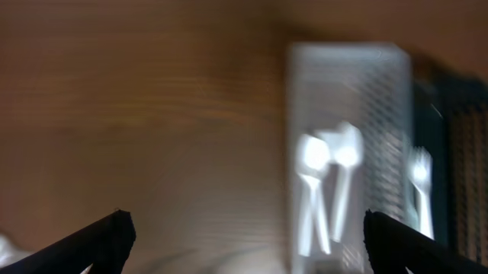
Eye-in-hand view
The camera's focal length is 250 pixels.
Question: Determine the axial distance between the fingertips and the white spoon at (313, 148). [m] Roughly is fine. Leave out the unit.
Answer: 0.26

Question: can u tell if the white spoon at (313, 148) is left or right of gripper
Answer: right

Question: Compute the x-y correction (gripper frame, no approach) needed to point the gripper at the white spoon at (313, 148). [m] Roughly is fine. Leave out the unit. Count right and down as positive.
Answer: [0.10, 0.11]

